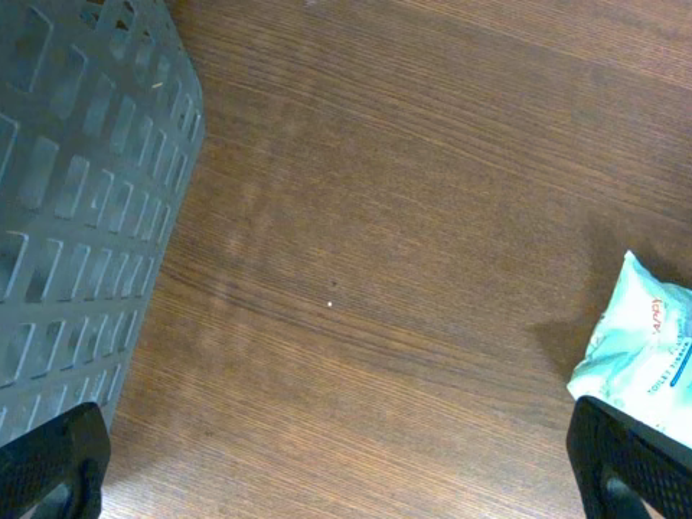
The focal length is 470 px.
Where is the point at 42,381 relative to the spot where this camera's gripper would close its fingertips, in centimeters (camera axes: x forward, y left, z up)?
(13.8, 15.1, -2.7)

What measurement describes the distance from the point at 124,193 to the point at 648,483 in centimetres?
27.0

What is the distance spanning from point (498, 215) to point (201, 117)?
0.237 meters

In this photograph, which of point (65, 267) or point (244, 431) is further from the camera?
point (244, 431)

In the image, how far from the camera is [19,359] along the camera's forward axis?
0.681ft

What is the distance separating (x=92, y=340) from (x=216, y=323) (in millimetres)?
93

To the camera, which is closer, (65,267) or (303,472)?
(65,267)

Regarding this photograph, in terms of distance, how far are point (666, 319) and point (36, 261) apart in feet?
1.185

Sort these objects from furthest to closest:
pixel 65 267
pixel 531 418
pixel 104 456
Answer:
pixel 531 418, pixel 65 267, pixel 104 456

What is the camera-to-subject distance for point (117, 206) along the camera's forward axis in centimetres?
26.2

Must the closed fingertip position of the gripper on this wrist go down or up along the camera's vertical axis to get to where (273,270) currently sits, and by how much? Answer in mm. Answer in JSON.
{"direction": "up", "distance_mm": 26}

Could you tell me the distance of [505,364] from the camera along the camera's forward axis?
34.2cm

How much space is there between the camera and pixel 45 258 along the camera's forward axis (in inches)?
8.14

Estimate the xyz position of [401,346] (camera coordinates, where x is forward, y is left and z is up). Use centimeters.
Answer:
(34.7, -4.1, -6.4)

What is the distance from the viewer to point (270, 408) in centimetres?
34.6

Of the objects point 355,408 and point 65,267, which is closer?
point 65,267

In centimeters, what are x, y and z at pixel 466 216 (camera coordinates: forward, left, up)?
(35.5, -9.1, 3.2)

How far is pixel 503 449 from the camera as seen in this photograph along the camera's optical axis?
0.335 metres

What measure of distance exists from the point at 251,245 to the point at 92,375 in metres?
0.139

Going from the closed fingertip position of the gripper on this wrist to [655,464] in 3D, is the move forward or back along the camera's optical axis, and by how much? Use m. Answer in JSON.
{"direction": "back", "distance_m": 0.023}

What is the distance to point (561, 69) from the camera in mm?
365

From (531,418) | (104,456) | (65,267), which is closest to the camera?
(104,456)

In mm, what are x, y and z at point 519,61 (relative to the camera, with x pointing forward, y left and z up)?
(367, -137, 156)

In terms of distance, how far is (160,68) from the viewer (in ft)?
0.881

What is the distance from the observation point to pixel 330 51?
376mm

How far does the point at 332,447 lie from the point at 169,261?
0.187 metres

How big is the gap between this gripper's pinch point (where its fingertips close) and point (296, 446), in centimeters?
27.0
